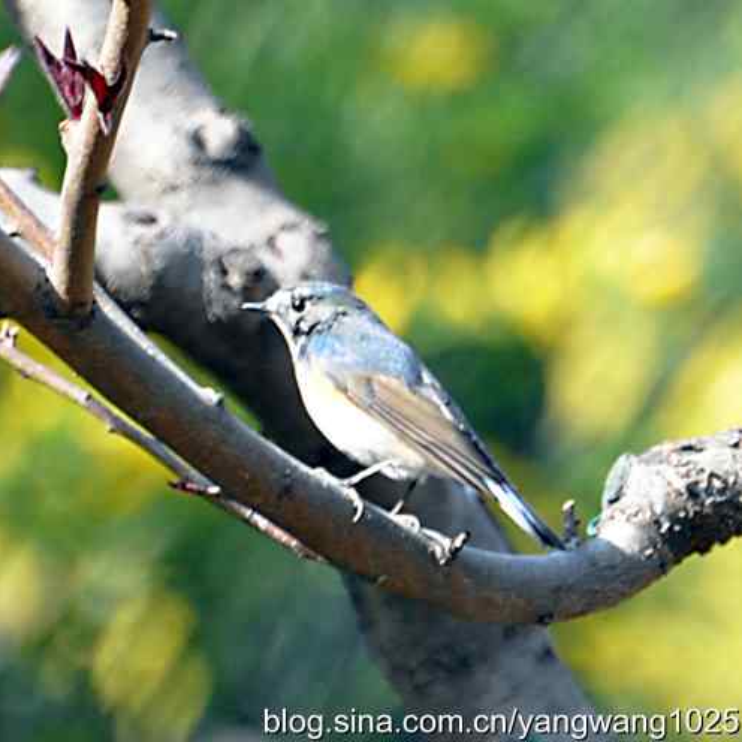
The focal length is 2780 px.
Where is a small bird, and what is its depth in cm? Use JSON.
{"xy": [385, 398], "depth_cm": 106.5}
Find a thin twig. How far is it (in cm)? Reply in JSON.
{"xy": [51, 380], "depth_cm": 74.9}
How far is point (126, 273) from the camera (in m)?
0.906
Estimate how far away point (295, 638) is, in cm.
107.0
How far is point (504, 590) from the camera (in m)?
0.798
